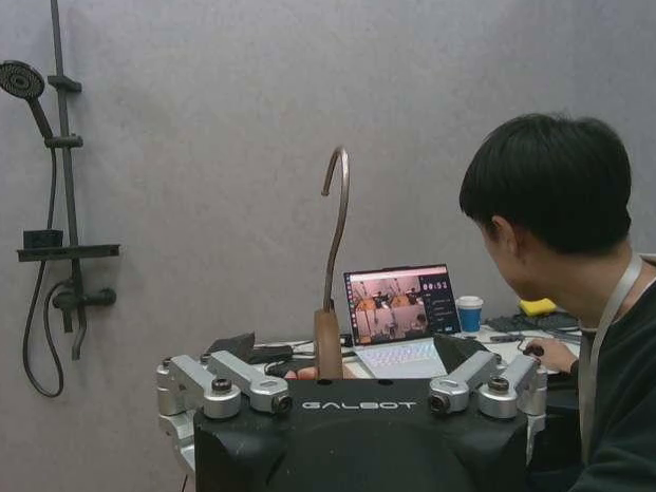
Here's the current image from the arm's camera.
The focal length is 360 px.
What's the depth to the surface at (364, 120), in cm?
Depth: 119.0 centimetres.
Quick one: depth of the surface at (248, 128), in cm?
115.6 centimetres from the camera.
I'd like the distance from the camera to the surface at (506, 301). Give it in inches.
The surface at (506, 301) sits about 49.1 inches away.
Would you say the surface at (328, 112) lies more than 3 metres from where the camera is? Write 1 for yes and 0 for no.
0
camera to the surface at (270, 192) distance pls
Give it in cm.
Roughly 116.7 centimetres.
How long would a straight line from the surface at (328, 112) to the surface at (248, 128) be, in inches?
Around 10.2 inches.
